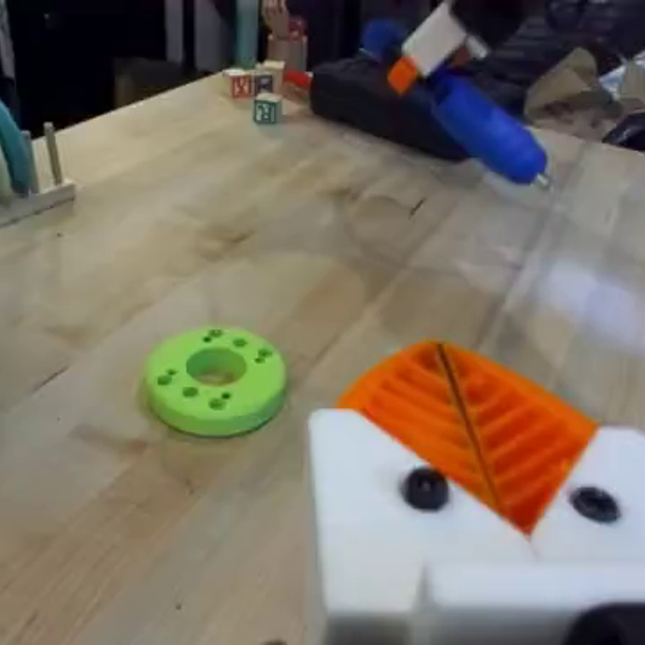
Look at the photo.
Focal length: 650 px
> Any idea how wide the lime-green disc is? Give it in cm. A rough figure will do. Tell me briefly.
Probably around 9 centimetres.
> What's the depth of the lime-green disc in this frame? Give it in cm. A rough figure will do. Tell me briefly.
Looks like 43 centimetres.
